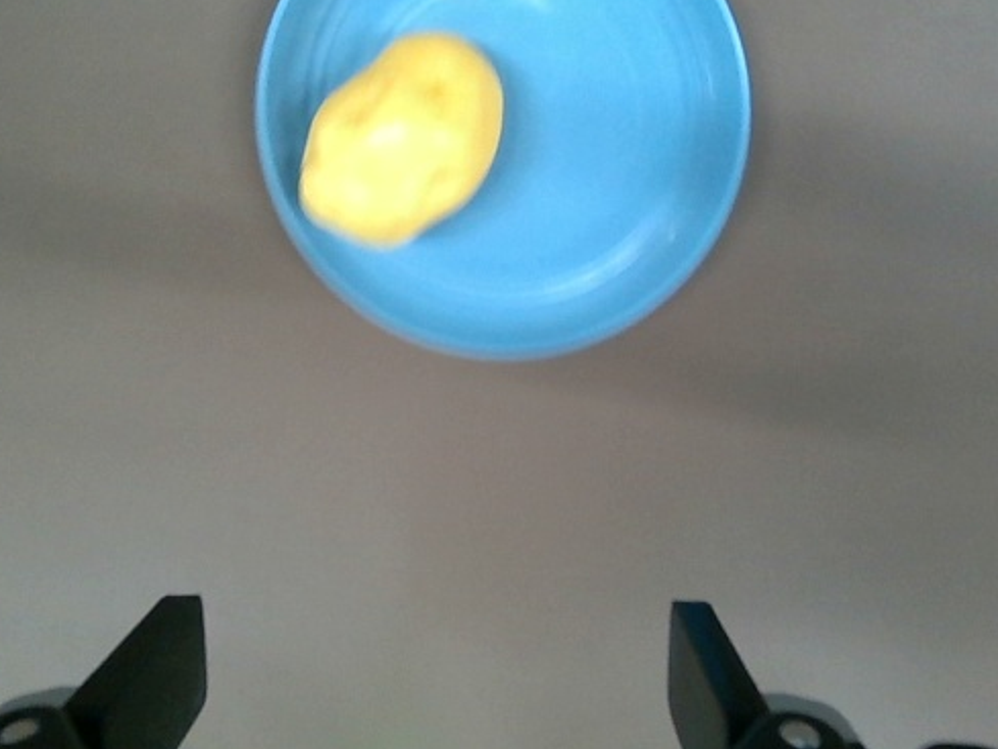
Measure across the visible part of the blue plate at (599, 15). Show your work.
Actual size ≈ 19.7 cm
Edge pixels: (256, 108), (747, 108)
Apparent size = 747 − 256 = 491 px
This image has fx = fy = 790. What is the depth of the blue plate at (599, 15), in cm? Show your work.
Depth = focal length × actual size ÷ apparent size = 790 × 19.7 ÷ 491 = 31.7 cm
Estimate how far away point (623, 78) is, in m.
0.322
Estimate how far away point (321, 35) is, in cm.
31.7
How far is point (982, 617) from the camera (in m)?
0.441
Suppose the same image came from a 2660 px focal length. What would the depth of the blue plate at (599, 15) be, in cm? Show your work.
Depth = focal length × actual size ÷ apparent size = 2660 × 19.7 ÷ 491 = 106.7 cm
